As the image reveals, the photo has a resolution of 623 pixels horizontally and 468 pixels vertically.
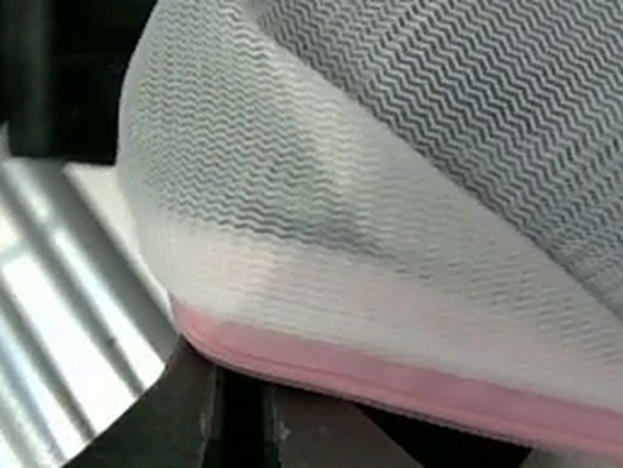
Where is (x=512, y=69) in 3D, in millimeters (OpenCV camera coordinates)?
(24, -20, 113)

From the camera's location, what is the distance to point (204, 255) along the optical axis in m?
0.110

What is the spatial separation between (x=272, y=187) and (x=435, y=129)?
0.79 inches

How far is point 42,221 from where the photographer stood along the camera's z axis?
0.367 meters

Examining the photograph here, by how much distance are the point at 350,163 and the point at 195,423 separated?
0.034 metres

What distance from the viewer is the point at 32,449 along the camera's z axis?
37.1 centimetres

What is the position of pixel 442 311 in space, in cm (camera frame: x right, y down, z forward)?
(1.4, 0.8, 10.5)

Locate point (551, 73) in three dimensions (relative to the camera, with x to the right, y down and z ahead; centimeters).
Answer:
(2.9, -1.9, 11.4)

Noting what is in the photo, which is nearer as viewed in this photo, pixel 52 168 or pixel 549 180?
pixel 549 180

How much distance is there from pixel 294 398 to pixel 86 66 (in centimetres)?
9.9

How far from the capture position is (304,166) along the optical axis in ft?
0.356

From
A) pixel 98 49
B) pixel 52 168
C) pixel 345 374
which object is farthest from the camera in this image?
pixel 52 168

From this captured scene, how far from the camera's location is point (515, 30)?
4.46 inches

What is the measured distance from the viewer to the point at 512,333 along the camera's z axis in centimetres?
10.6

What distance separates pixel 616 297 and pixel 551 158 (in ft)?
0.059

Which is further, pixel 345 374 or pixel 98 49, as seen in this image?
pixel 98 49

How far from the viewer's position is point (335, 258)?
4.20 inches

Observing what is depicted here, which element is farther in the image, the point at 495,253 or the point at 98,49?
the point at 98,49

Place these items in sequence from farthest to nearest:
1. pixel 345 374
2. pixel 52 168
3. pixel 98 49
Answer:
pixel 52 168 > pixel 98 49 > pixel 345 374

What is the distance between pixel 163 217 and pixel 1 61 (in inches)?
2.86

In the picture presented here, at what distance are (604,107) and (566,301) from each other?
0.080 ft

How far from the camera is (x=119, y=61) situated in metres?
0.180

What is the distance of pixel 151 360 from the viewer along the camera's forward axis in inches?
13.56
